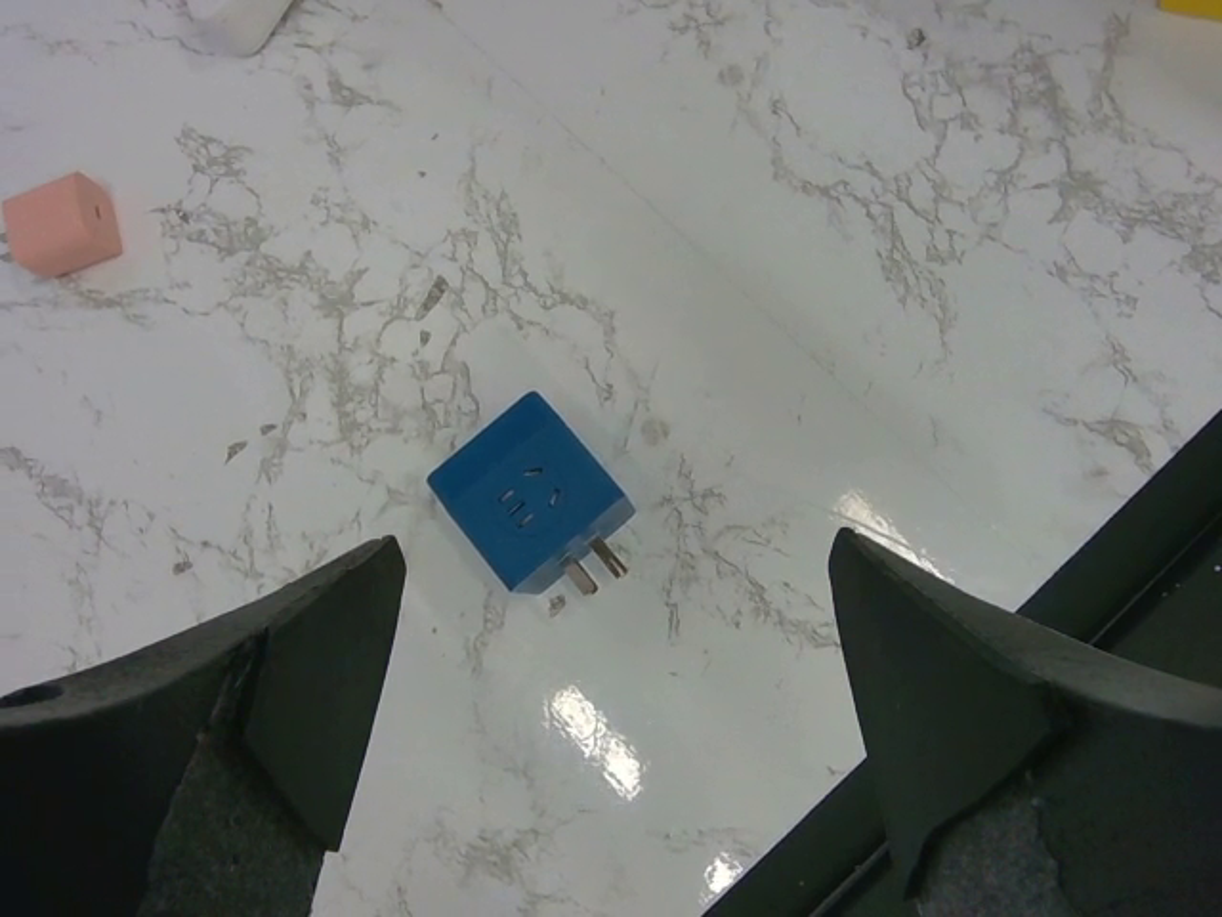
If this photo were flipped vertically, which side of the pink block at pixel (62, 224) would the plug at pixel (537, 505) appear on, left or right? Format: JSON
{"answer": "right"}
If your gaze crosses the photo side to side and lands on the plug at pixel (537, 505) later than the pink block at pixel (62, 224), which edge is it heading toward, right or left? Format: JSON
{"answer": "right"}
